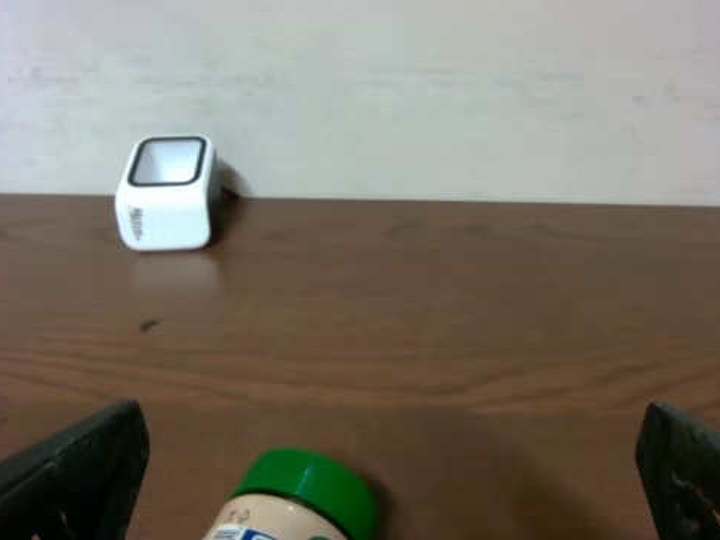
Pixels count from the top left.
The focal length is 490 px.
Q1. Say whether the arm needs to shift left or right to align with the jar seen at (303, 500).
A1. Left.

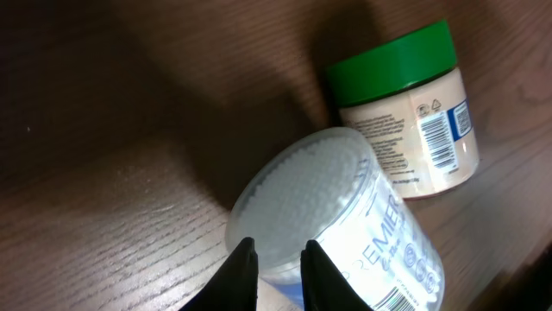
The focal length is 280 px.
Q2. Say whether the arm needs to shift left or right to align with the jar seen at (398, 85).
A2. Right.

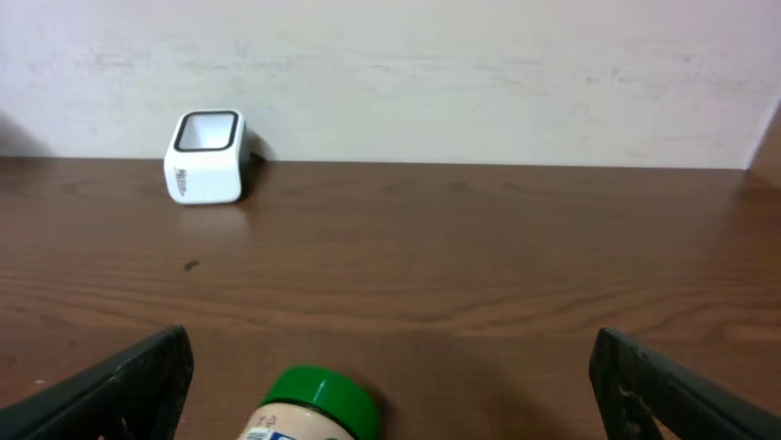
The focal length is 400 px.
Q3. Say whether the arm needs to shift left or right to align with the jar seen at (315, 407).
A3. Left.

